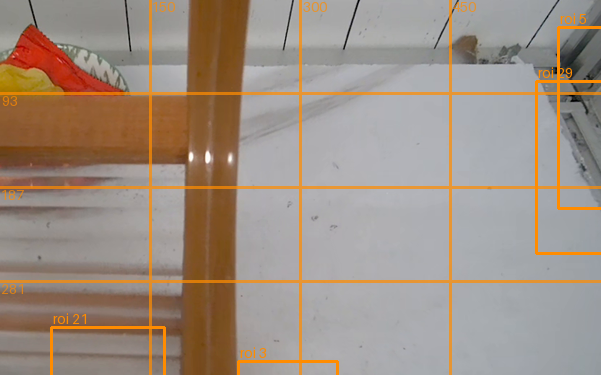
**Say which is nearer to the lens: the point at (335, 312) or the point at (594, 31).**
The point at (335, 312).

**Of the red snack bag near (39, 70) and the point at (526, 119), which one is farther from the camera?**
The point at (526, 119).

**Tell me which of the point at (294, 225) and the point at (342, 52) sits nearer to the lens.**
The point at (294, 225).

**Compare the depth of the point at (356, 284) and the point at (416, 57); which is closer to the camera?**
The point at (356, 284).

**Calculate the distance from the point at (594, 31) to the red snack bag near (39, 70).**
42.5 cm.

